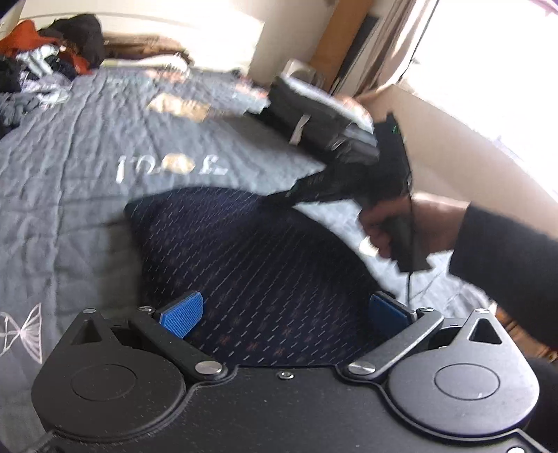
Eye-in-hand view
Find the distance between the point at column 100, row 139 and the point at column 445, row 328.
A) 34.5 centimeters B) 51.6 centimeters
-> B)
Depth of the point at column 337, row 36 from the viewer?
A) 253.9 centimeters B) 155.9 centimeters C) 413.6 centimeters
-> B)
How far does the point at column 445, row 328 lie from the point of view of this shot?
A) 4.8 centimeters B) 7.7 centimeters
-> B)
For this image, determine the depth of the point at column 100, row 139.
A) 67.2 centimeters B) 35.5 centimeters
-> B)
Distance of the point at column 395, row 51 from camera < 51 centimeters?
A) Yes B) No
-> B)
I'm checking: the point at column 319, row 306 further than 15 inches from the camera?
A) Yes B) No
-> B)
